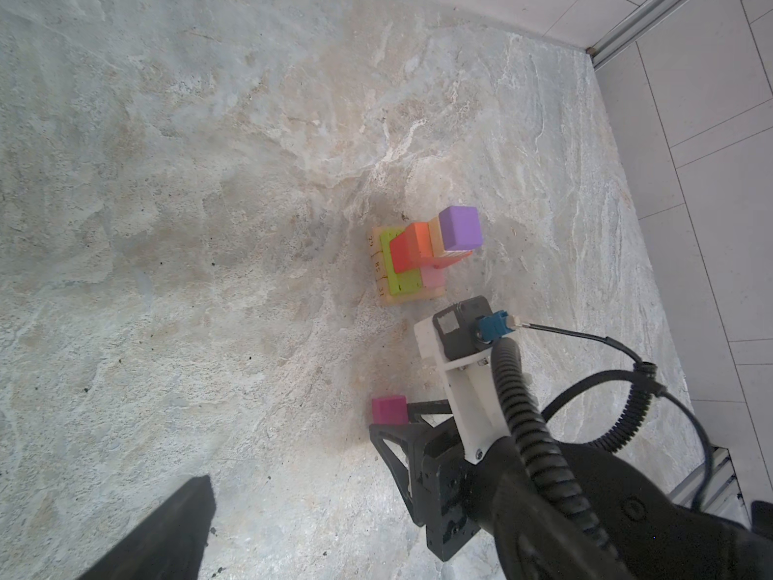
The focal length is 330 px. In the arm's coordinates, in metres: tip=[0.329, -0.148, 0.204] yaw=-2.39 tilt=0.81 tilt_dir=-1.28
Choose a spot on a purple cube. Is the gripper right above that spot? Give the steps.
Purple cube: at (461, 227)
Where the gripper would land: (248, 429)
Offset right in the image ≈ 0.138 m
Offset up in the image ≈ 0.145 m
Image right, in the arm's axes = (cos(yaw), sin(yaw)) = (cos(-2.39), sin(-2.39)) = (-0.731, -0.683)
Image up, in the arm's axes = (-sin(yaw), cos(yaw)) = (0.683, -0.731)
Move = offset right × image right + offset up × image up = 0.138 × (-0.731, -0.683) + 0.145 × (0.683, -0.731) = (-0.002, -0.200) m
Target = tip + move = (0.329, -0.148) + (-0.002, -0.200) = (0.327, -0.348) m
Distance to move = √((-0.002)² + (-0.200)²) = 0.200 m
Lined up (within 0.02 m)? 0.200 ≥ 0.02, so no
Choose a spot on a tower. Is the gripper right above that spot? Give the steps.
Tower: at (414, 261)
Where the gripper would land: (248, 429)
Offset right in the image ≈ 0.124 m
Offset up in the image ≈ 0.132 m
Image right, in the arm's axes = (cos(yaw), sin(yaw)) = (cos(-2.39), sin(-2.39)) = (-0.731, -0.683)
Image up, in the arm's axes = (-sin(yaw), cos(yaw)) = (0.683, -0.731)
Move = offset right × image right + offset up × image up = 0.124 × (-0.731, -0.683) + 0.132 × (0.683, -0.731) = (0.000, -0.181) m
Target = tip + move = (0.329, -0.148) + (0.000, -0.181) = (0.329, -0.329) m
Distance to move = √(0.000² + (-0.181)²) = 0.181 m
Lined up (within 0.02 m)? 0.181 ≥ 0.02, so no
